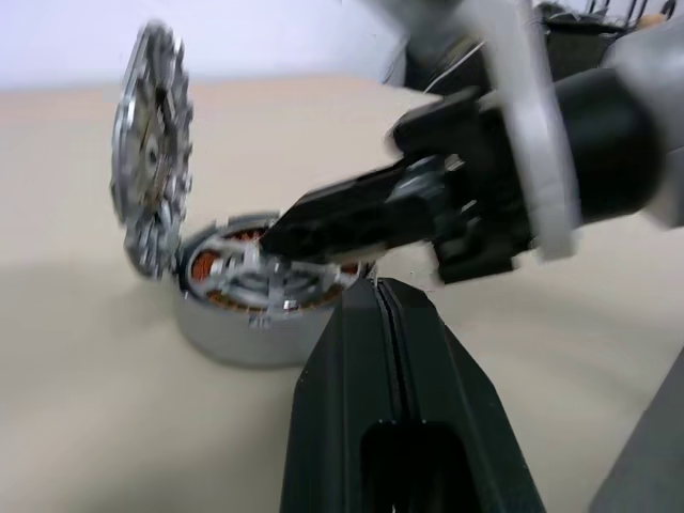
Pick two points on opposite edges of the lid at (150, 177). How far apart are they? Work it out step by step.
Actual size ≈ 8.5 cm
Edge pixels: (146, 277), (157, 22)
Size in the image = √((157 - 146)² + (277 - 22)²) = 255 px
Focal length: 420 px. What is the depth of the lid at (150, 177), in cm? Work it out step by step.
Depth = focal length · actual size / size in the image = 420 · 8.5 / 255 = 14.0 cm
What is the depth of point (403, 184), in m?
0.13
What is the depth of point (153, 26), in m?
0.13
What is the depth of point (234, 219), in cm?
21.8
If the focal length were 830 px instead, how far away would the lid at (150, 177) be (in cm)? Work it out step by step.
Depth = focal length · actual size / size in the image = 830 · 8.5 / 255 = 27.7 cm
